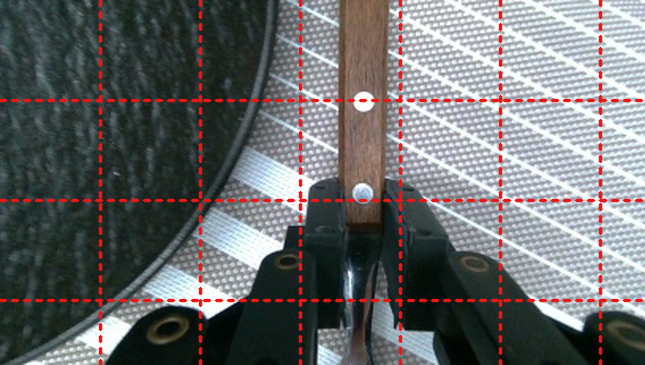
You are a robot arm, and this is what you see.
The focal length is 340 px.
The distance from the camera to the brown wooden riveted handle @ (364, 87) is 88 millimetres.
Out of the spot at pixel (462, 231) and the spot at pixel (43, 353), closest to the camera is the spot at pixel (43, 353).
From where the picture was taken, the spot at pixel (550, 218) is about 112 millimetres away.
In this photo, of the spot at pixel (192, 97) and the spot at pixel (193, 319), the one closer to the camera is the spot at pixel (193, 319).
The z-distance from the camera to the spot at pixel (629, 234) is 111 millimetres.
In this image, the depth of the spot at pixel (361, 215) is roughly 90 millimetres.
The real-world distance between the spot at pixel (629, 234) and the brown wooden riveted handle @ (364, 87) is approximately 103 millimetres.
